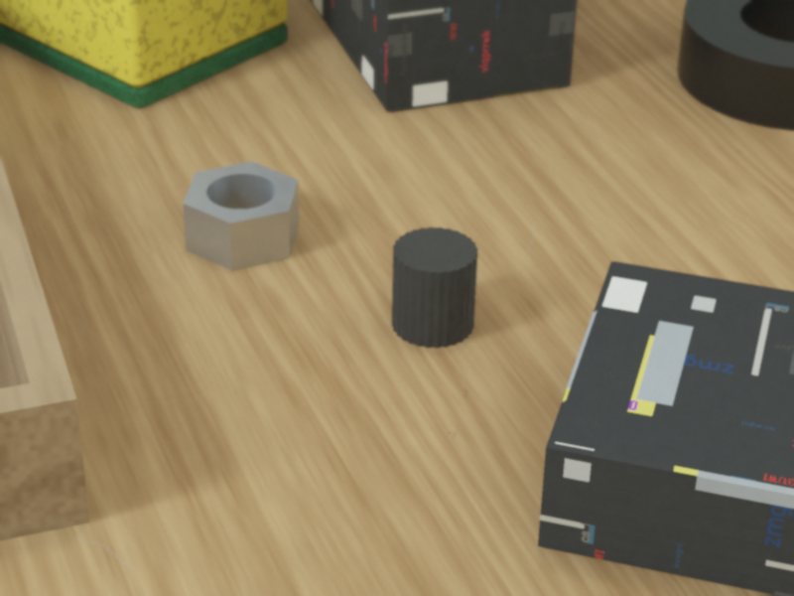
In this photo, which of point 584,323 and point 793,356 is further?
point 584,323

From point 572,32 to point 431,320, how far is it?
0.134 m

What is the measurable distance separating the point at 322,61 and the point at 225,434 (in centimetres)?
17.6

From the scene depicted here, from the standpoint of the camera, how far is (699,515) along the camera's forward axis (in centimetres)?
33.5

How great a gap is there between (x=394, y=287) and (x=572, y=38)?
0.131 metres

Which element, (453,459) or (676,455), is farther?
(453,459)

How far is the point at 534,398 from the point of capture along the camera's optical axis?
39.1cm

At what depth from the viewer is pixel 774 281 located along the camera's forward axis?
0.431 m

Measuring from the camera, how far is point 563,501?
1.122 feet

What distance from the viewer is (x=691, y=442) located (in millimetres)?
337

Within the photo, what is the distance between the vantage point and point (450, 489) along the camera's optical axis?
36.5 centimetres

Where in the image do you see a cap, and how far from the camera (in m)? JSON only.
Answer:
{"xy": [434, 287], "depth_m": 0.397}

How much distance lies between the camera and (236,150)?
47.9 centimetres

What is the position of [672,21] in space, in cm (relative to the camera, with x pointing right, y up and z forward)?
(8.4, 8.5, 55.0)

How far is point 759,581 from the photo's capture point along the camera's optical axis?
33.9 centimetres

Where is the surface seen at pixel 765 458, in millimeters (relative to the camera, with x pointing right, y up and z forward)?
(68, -30, 333)

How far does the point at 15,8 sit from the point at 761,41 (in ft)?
0.694

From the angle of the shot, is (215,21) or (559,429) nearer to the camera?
(559,429)
